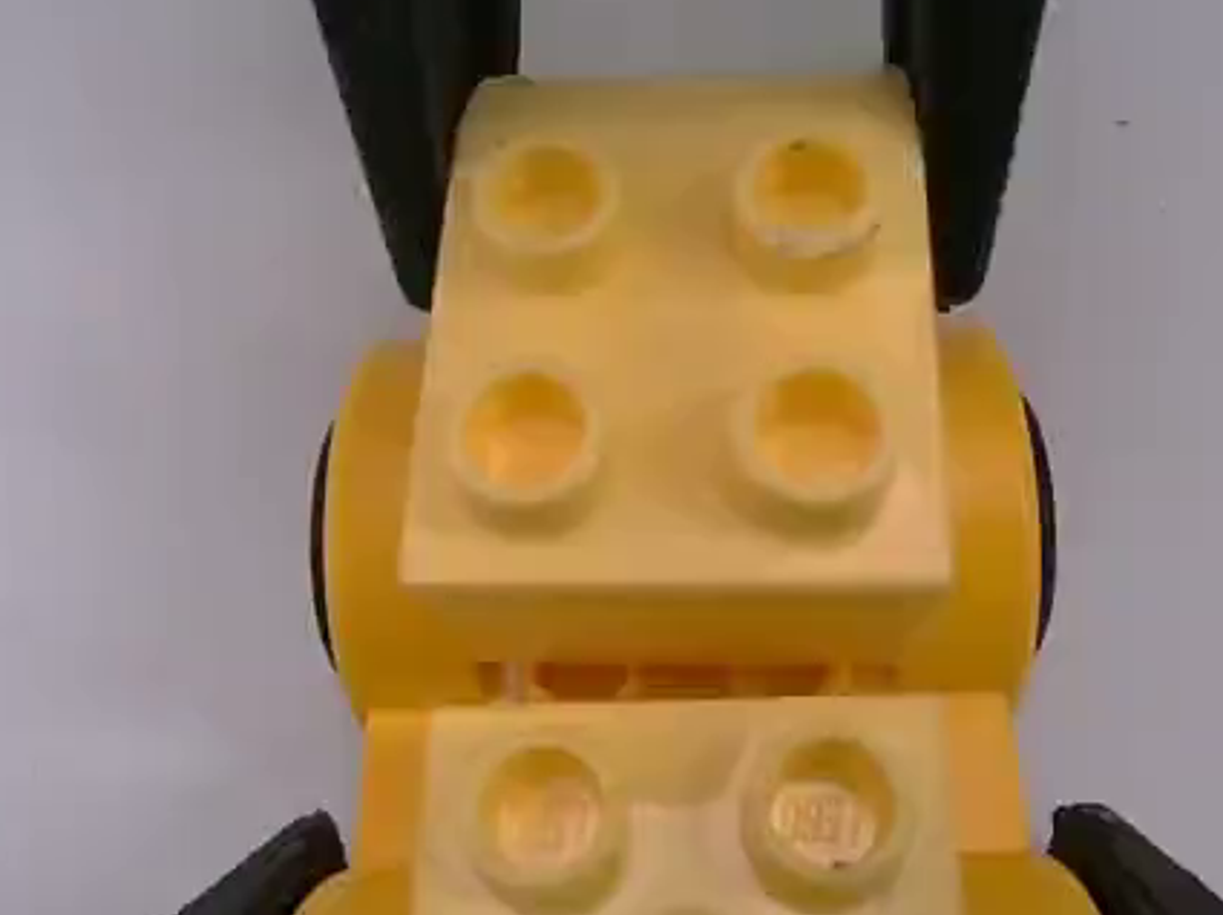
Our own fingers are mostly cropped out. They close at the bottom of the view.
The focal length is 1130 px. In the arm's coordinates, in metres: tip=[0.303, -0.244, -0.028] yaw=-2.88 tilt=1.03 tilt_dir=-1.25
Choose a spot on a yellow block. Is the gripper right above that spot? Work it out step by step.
Yellow block: at (677, 453)
Where the gripper would land: (703, 873)
Gap right in the picture: about 0.004 m
Gap up in the picture: about 0.014 m
Picture right, in the arm's axes = (cos(yaw), sin(yaw)) = (cos(-2.88), sin(-2.88)) = (-0.966, -0.259)
Picture up, in the arm's axes = (-sin(yaw), cos(yaw)) = (0.259, -0.966)
Move = gap right * picture right + gap up * picture up = 0.004 * (-0.966, -0.259) + 0.014 * (0.259, -0.966) = (0.000, -0.015) m
New position = tip + move = (0.303, -0.244) + (0.000, -0.015) = (0.303, -0.259) m
Distance to move = sqrt(0.000^2 + (-0.015)^2) = 0.015 m
Lined up (within 0.02 m)? 0.015 < 0.02, so yes
